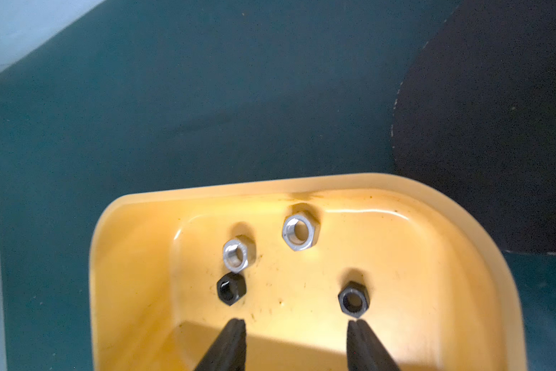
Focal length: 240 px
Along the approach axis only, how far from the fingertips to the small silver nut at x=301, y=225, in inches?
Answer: Around 3.0 in to go.
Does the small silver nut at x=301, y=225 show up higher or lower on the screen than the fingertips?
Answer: In the photo, the small silver nut at x=301, y=225 appears higher than the fingertips.
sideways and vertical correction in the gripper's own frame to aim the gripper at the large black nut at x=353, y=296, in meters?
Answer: It's 0.040 m to the right and 0.033 m down in the gripper's frame.
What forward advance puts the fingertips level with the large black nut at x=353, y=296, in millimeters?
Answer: I'd say 49 mm.
